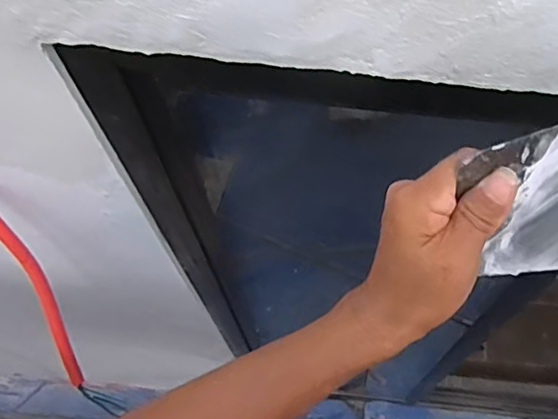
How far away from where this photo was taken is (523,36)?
412 millimetres

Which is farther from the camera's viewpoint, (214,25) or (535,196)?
(214,25)

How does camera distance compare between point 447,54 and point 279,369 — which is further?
point 447,54

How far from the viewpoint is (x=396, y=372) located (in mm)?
2566

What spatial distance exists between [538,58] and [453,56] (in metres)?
0.067

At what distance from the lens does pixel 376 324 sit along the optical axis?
33.2 centimetres

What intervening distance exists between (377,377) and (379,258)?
2.393 metres

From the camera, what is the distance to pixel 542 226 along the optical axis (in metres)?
0.351

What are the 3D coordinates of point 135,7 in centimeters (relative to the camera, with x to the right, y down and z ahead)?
(-11.2, -16.0, 46.1)

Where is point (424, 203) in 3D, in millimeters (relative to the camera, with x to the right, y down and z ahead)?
(81, -3, 310)

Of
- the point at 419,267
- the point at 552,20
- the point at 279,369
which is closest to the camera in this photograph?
the point at 419,267

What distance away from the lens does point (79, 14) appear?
479mm

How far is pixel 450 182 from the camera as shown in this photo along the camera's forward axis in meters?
0.307

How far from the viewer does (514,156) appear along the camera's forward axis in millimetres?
301

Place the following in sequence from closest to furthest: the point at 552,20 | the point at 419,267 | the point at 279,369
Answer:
the point at 419,267, the point at 279,369, the point at 552,20

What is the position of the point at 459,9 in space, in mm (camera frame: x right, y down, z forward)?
(132, -146, 401)

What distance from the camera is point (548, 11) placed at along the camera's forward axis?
0.385m

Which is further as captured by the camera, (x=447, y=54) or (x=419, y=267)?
(x=447, y=54)

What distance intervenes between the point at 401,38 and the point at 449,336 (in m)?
2.230

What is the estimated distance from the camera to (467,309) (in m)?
2.282

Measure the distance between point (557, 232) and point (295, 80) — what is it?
48.0 cm

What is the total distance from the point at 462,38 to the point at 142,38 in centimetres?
26.4

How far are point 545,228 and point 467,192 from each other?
0.077 m
